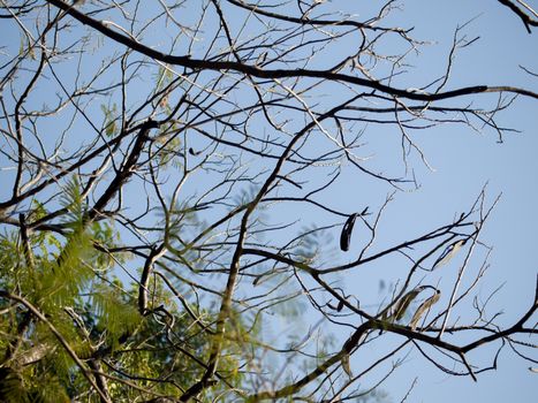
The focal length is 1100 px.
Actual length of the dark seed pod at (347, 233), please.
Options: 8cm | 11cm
11cm
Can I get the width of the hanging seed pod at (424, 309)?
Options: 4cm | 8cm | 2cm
2cm
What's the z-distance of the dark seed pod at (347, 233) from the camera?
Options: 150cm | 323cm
323cm
